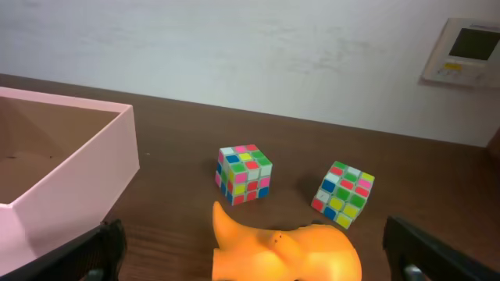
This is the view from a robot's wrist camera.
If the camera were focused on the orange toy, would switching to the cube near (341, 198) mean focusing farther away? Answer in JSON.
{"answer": "yes"}

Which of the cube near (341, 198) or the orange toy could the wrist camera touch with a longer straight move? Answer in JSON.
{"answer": "the cube"}

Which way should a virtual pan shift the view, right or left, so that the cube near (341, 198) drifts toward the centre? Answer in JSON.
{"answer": "right"}

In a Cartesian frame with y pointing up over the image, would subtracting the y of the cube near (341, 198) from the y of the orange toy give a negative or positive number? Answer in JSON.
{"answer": "negative"}

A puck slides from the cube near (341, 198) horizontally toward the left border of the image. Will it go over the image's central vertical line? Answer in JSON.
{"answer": "yes"}

